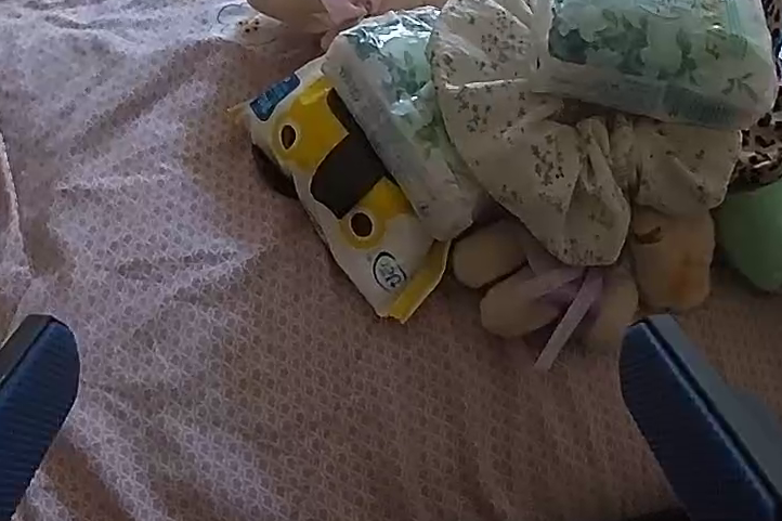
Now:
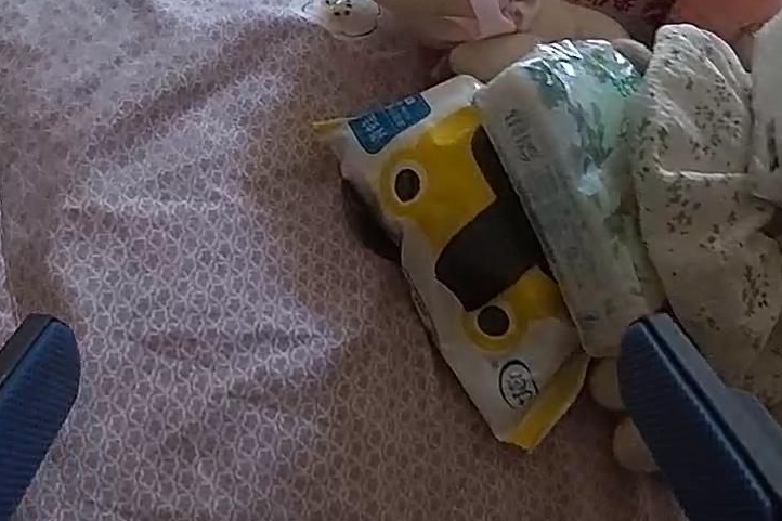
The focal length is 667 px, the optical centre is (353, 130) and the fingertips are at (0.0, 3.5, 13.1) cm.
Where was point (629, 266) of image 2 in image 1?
[442, 163]
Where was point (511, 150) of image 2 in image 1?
[348, 96]
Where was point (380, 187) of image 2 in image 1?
[273, 144]
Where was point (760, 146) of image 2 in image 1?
[533, 54]
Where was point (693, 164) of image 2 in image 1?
[479, 78]
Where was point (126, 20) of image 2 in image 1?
[92, 61]
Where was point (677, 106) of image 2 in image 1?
[462, 38]
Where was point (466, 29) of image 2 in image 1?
[324, 21]
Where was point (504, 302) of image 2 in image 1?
[365, 209]
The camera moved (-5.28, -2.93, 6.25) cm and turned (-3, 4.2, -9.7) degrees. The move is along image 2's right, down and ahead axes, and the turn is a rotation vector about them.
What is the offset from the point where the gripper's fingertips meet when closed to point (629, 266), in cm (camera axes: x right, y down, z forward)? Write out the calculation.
Match in image 1: (442, 163)
Lens distortion: too large to triangulate
Estimated depth ≈ 14.4 cm
Right of the camera ≈ 6.4 cm
Down from the camera ≈ 3.2 cm
Offset = (right, down, depth) - fingertips = (6.4, 3.2, 14.4) - (0.0, 3.5, 13.1) = (6.4, -0.3, 1.3) cm
Would the fingertips close on that exact spot? no
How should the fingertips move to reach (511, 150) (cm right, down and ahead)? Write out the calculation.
Match in image 1: (348, 96)
Lens distortion: small
Without the rotation = (348, 96) rotated by (3, -4.2, 9.7) degrees = (308, 56)
Disparity in x = 308 - 511 = -203 px
Pixels from centre = 308 - 353 = -45 px
Depth = (focal length · move right - pixels from centre · move ahead) / disparity = (667 · (-5.28) - (-45) · 6.25) / (-203) = (-3521.76 - (-281.25)) / (-203) = -3240.51 / (-203) = 16.0 cm
Right of the camera = (x - centre x) · depth / focal length = (511 - 353) · 16.0 / 667 = 3.8 cm
Down from the camera = (y - centre y) · depth / focal length = (150 - 130) · 16.0 / 667 = 0.5 cm
Offset = (right, down, depth) - fingertips = (3.8, 0.5, 16.0) - (0.0, 3.5, 13.1) = (3.8, -3.0, 2.9) cm
Would the fingertips close on that exact spot? no
